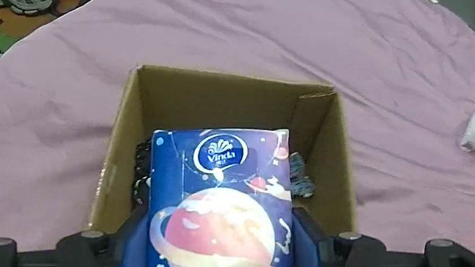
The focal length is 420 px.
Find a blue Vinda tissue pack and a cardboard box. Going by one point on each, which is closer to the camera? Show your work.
Blue Vinda tissue pack: at (218, 197), depth: about 13.5 cm
Cardboard box: at (162, 97), depth: about 32.2 cm
Comparison: 13.5 < 32.2
Closer to the camera: blue Vinda tissue pack
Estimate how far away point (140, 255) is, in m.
0.12
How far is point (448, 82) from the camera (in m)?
0.49
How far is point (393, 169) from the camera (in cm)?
38.3
